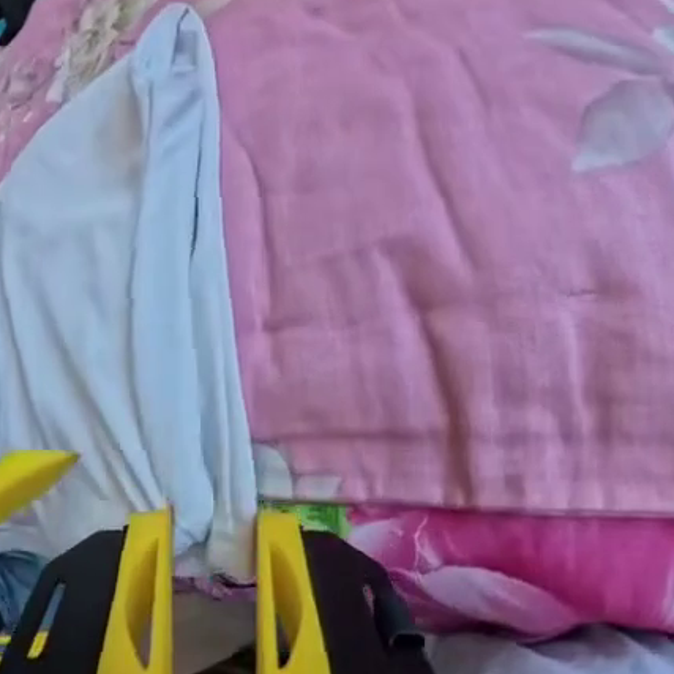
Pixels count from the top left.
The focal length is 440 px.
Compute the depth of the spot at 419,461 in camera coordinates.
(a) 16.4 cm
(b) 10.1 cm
(a) 16.4 cm

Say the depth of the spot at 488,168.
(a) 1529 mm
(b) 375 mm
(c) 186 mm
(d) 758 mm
(c) 186 mm

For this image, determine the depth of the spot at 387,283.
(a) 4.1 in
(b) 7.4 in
(b) 7.4 in

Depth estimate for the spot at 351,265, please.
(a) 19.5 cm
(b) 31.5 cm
(a) 19.5 cm

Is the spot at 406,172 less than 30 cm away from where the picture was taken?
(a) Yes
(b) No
(a) Yes

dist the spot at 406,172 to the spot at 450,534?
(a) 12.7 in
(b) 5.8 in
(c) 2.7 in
(b) 5.8 in

